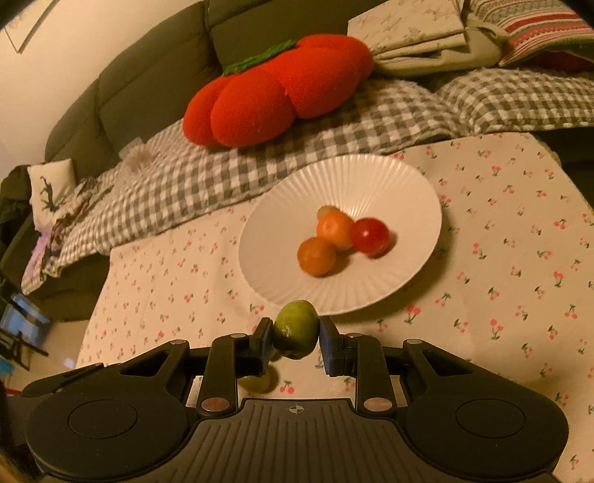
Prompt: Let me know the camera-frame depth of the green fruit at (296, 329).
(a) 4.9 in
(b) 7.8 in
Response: (a)

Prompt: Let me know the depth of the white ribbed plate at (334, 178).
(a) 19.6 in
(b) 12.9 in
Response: (b)

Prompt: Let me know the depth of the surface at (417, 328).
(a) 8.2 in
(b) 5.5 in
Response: (a)

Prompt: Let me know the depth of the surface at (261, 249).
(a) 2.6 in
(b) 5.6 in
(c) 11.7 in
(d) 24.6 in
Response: (c)

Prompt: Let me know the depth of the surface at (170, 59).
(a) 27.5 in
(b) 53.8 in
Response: (a)

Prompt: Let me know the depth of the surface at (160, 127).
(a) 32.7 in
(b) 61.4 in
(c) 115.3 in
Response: (a)

